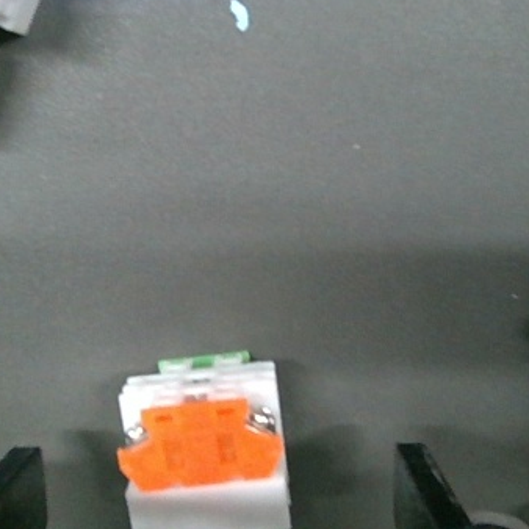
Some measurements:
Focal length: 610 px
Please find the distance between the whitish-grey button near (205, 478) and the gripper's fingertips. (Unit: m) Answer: About 0.031 m straight-line.
